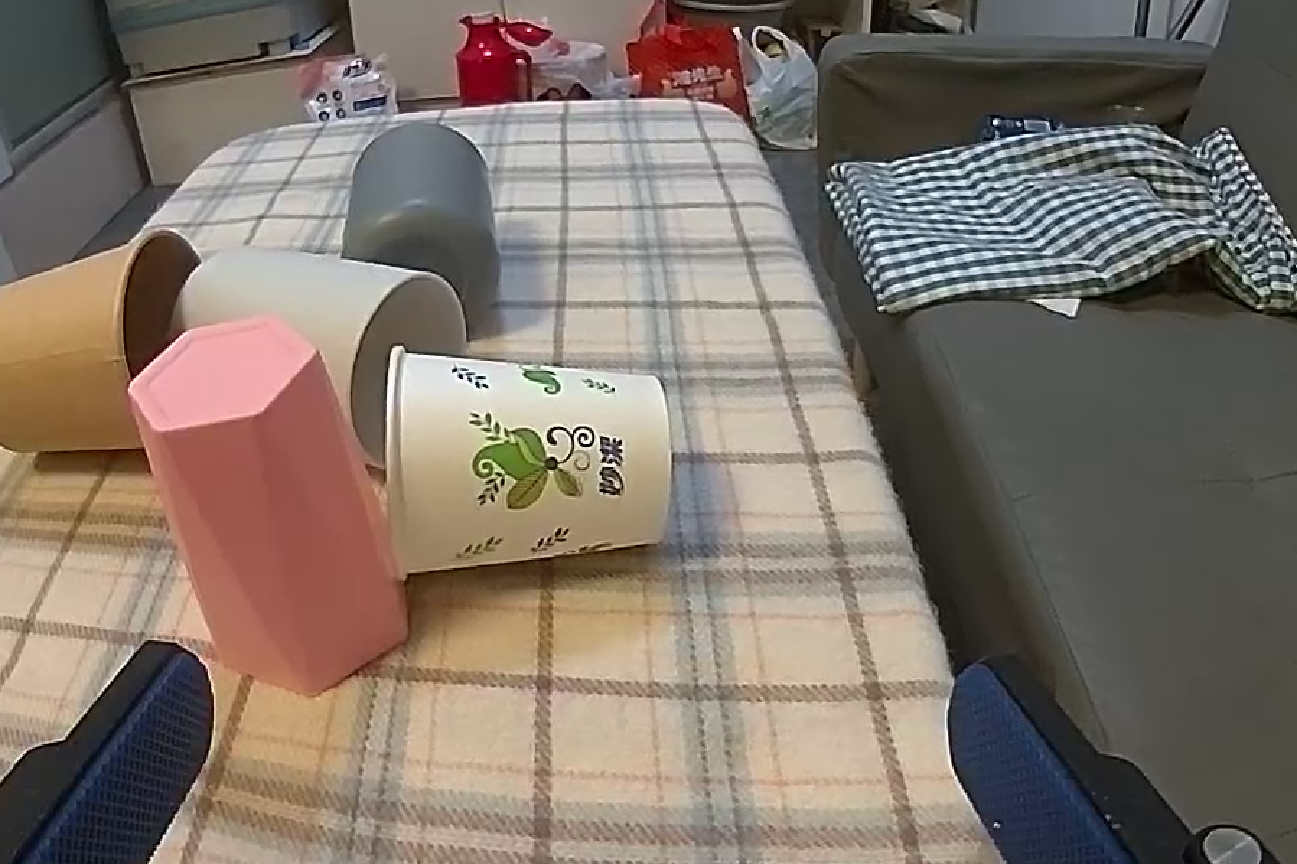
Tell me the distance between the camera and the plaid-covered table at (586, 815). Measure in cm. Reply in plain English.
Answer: Estimated at 20.8cm.
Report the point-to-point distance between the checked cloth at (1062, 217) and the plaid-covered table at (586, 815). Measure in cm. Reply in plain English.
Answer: Somewhere around 81.6cm.
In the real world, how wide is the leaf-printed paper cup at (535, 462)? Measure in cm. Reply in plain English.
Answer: Around 5.6cm across.
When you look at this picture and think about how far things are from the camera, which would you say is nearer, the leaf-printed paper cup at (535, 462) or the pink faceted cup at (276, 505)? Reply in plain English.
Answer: The pink faceted cup is nearer.
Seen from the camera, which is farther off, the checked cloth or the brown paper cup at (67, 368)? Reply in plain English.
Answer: The checked cloth is more distant.
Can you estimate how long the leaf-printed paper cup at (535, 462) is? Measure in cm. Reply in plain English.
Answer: It's about 8.1cm long.
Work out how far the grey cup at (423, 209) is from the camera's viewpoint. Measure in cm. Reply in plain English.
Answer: 35.4cm from the camera.
